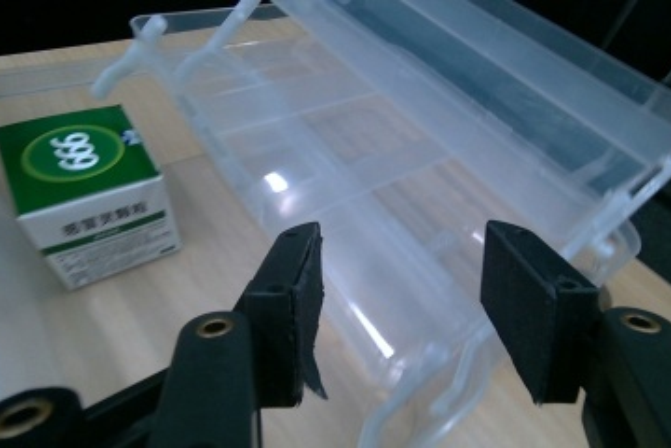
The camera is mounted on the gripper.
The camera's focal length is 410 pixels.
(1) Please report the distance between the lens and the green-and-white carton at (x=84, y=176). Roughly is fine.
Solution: 25 cm
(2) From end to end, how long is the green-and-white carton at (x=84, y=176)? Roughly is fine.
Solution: 11 cm
